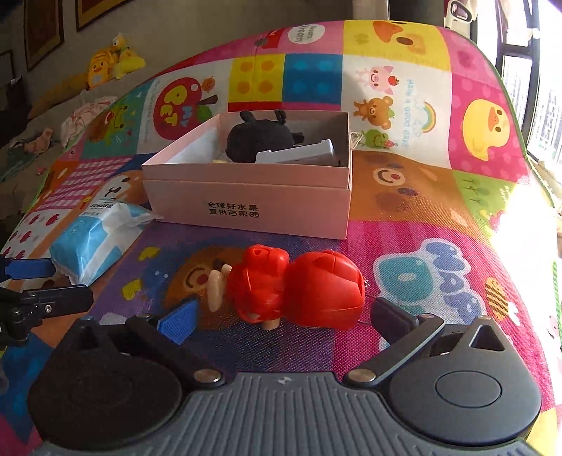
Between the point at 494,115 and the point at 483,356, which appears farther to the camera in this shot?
the point at 494,115

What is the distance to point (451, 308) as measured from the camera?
0.512ft

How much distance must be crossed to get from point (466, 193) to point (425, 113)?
153 millimetres

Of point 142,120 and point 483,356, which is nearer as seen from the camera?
point 483,356

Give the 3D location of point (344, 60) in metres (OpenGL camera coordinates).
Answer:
(0.102, 0.302, -0.364)

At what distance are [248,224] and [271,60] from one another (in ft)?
1.112

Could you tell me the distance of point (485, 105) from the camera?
330 mm

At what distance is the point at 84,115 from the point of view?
0.858 m

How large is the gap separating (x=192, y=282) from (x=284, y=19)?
127.5 centimetres

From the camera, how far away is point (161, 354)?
6.2cm

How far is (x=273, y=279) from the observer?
12.8 centimetres

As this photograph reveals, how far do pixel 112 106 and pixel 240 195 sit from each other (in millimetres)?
546

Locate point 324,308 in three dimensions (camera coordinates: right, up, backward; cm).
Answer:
(1.9, -3.3, -11.9)

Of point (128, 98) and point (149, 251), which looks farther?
point (128, 98)

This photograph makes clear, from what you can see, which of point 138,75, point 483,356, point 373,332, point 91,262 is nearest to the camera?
point 483,356

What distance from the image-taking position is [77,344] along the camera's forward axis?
0.193 feet

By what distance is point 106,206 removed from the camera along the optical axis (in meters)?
0.215

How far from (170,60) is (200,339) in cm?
146.8

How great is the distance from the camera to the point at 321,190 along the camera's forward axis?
0.200 m

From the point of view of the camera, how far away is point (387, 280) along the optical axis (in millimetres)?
187

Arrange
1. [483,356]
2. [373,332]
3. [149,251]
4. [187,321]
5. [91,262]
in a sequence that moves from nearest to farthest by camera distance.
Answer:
[483,356] → [187,321] → [373,332] → [91,262] → [149,251]

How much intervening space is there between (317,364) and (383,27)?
54.6cm

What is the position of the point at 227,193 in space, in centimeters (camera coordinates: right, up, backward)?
(-4.9, 3.8, -21.8)
